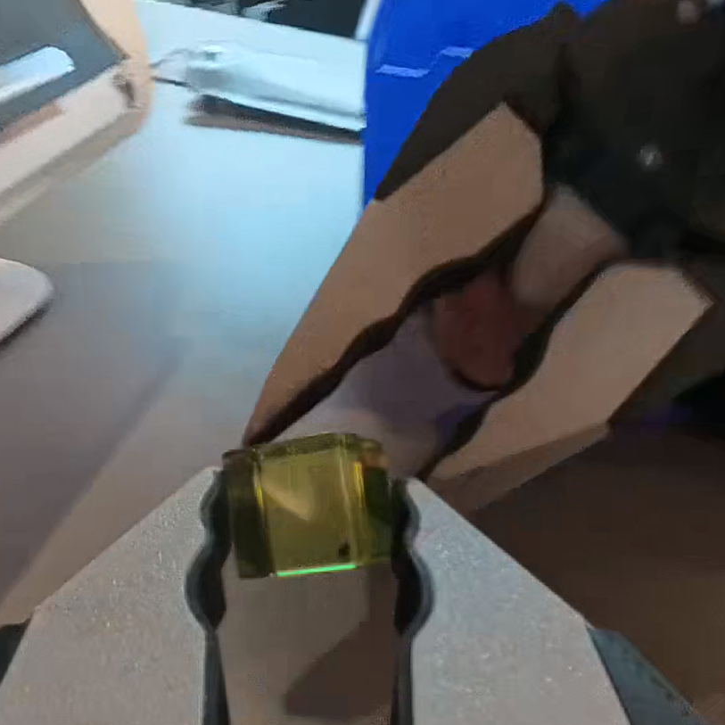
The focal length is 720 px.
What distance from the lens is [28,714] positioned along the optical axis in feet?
0.231

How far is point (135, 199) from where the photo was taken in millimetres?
444

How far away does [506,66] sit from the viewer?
7.85 inches

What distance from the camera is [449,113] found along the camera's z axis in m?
0.193

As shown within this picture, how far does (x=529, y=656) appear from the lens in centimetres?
8.4

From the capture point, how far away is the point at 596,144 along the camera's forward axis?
19.5cm

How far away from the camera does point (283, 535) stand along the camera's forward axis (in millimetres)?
124

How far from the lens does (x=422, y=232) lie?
0.181m
